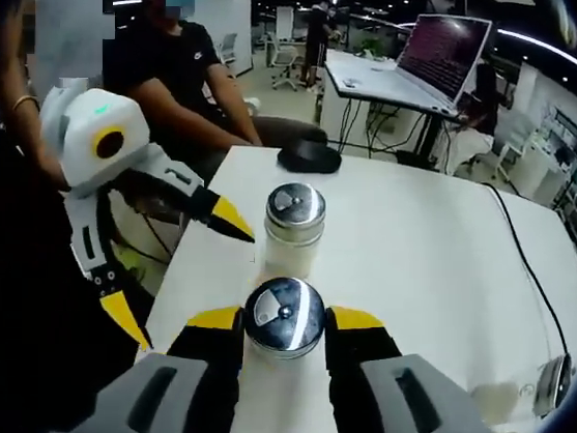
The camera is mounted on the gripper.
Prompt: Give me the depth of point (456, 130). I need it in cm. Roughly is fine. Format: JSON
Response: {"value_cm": 126}

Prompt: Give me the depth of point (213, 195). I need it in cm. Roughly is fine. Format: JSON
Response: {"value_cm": 18}

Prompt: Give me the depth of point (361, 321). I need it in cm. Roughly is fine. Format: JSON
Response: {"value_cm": 9}

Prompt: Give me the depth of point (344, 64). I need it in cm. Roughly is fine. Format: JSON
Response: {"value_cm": 51}

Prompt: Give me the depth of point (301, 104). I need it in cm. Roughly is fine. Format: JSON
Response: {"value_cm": 254}

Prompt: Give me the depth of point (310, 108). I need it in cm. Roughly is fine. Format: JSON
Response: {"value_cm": 245}

